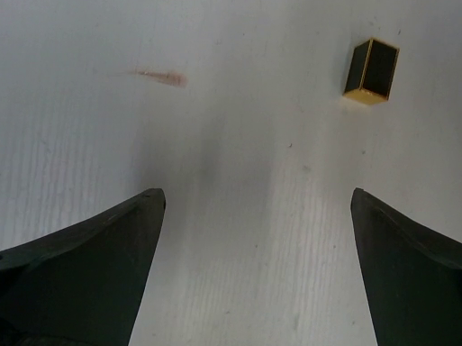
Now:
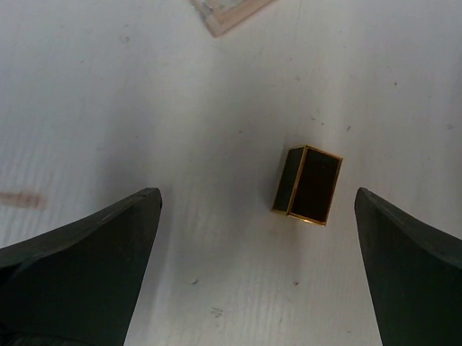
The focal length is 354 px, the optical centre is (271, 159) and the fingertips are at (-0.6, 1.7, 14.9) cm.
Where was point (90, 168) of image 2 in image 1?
[212, 58]
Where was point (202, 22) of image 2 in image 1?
out of view
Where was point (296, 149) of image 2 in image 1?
[361, 45]
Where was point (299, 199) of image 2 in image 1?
[368, 77]
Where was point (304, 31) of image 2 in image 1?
out of view
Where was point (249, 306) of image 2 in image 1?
[328, 168]
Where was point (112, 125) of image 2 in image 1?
[225, 26]
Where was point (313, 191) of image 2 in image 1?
[378, 73]
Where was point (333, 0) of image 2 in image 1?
out of view
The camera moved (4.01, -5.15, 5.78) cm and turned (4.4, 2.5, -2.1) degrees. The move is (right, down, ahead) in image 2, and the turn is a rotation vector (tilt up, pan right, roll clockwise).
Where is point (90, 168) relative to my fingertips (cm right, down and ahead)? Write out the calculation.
In image 1: (212, 58)
Lens distortion: small
Corrected for the turn = (212, 58) rotated by (-4.4, -2.5, 2.1) degrees = (200, 84)
Shift in x = 200 - 90 = 110 px
Pixels from centre = 200 - 271 = -71 px
Depth = (focal length × move right - pixels from centre × move ahead) / shift = (354 × 4.01 - (-71) × 5.78) / 110 = (1419.54 - (-410.38)) / 110 = 1829.92 / 110 = 16.6 cm
Right of the camera = (x - centre x) × depth / focal length = (90 - 271) × 16.6 / 354 = -8.5 cm
Down from the camera = (y - centre y) × depth / focal length = (168 - 159) × 16.6 / 354 = 0.4 cm
From the fingertips = (right, down, depth) - fingertips = (-8.5, 0.4, 16.6) - (-0.6, 1.7, 14.9) = (-7.9, -1.3, 1.7) cm
Between the fingers? no
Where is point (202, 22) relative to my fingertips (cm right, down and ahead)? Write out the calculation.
In image 1: out of view, so can't triangulate
Estimated depth ≈ 18.5 cm
Right of the camera = (x - centre x) × depth / focal length = (202 - 271) × 18.5 / 354 = -3.6 cm
Down from the camera = (y - centre y) × depth / focal length = (22 - 159) × 18.5 / 354 = -7.2 cm
From the fingertips = (right, down, depth) - fingertips = (-3.6, -7.2, 18.5) - (-0.6, 1.7, 14.9) = (-3.0, -8.9, 3.6) cm
Between the fingers? no
